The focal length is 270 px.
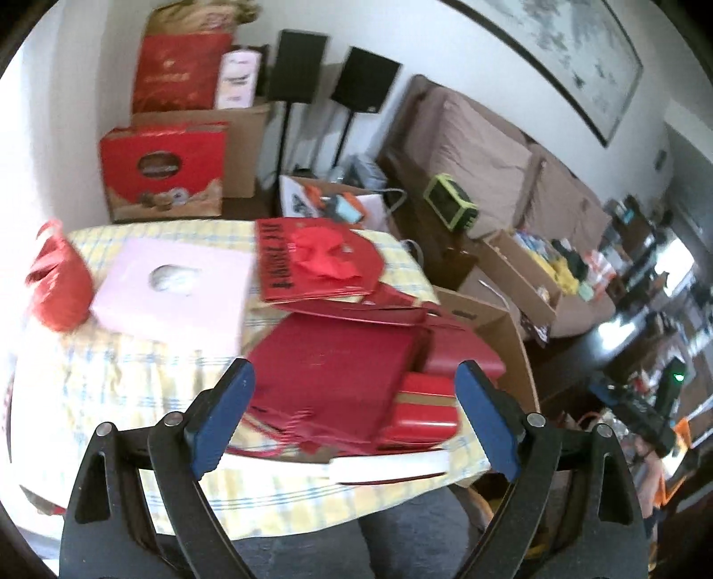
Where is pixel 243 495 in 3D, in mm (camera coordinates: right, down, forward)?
(-92, 174, 165)

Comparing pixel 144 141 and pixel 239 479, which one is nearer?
pixel 239 479

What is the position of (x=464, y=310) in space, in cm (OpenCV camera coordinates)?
(26.6, 6.0, 63.1)

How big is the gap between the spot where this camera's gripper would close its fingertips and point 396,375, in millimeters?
71

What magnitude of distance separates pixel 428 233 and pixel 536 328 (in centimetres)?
56.5

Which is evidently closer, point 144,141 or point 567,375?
point 144,141

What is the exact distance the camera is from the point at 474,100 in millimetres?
874

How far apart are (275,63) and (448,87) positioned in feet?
2.487

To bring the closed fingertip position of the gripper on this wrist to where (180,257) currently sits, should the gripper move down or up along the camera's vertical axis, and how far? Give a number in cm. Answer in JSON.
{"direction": "up", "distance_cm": 6.6}

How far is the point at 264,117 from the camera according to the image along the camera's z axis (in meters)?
0.563

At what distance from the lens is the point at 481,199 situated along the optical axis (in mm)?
925

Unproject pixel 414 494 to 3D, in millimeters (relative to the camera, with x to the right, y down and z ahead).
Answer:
(59, 206, 210)

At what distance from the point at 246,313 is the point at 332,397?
0.161 m

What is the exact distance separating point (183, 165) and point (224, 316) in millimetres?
478

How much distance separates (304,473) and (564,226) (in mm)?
1695

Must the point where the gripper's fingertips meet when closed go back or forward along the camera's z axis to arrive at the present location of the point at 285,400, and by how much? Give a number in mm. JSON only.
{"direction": "forward", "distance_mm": 51}

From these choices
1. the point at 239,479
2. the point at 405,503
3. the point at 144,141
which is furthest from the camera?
the point at 144,141

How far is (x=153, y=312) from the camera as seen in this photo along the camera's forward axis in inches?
8.24

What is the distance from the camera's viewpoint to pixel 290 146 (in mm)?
994

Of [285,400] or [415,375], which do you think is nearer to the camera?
[285,400]

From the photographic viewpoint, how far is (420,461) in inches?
7.20

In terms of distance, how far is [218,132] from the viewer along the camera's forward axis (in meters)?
0.472

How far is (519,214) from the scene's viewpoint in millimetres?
1165

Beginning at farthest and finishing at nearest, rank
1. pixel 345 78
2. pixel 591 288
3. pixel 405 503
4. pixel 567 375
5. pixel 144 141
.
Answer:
pixel 567 375
pixel 591 288
pixel 345 78
pixel 144 141
pixel 405 503

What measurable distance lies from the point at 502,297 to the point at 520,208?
25.12 inches

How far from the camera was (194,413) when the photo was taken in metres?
0.069

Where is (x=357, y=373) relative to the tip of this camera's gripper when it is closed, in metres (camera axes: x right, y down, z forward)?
(0.002, 0.030, 0.066)
